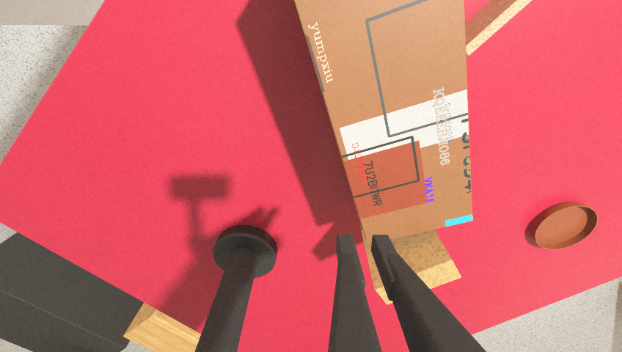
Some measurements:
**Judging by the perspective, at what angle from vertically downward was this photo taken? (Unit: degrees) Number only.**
29

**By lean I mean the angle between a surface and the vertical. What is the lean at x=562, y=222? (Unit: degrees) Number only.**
90

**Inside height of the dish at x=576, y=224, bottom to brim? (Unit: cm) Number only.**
0.9

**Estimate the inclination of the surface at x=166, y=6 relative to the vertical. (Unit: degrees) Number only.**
90

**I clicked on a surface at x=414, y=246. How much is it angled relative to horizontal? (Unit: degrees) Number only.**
90

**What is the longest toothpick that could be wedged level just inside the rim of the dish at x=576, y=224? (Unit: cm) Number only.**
7.3

